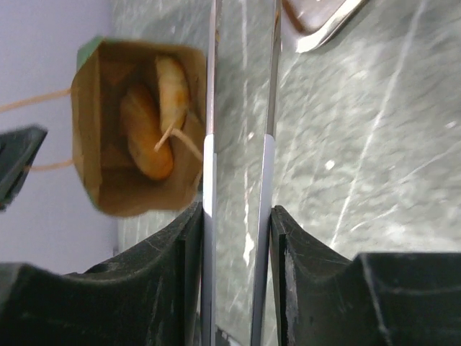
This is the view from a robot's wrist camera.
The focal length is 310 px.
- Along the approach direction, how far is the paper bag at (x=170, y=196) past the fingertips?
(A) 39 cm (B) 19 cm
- (B) 19 cm
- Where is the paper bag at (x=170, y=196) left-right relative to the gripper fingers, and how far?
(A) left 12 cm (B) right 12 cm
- (A) left 12 cm
